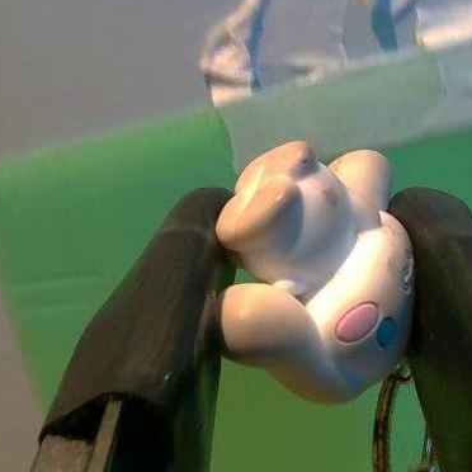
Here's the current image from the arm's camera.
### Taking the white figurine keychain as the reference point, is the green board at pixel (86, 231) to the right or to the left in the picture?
left

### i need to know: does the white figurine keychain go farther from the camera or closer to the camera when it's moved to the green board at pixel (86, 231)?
farther

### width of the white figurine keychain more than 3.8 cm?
no

